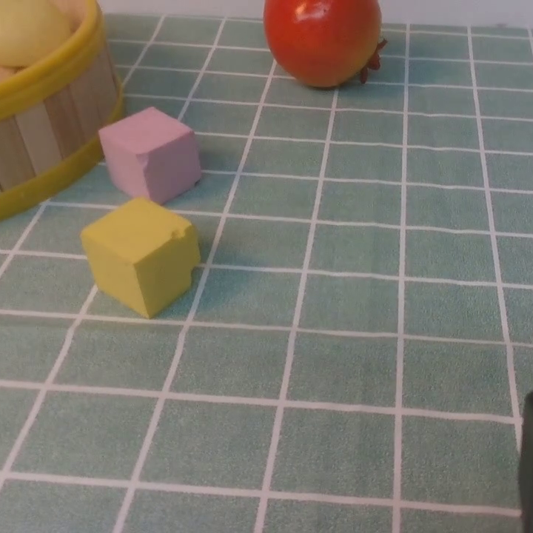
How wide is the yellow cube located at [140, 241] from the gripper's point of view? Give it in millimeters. 55mm wide.
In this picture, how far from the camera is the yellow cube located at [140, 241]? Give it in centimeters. That's 29.5cm.
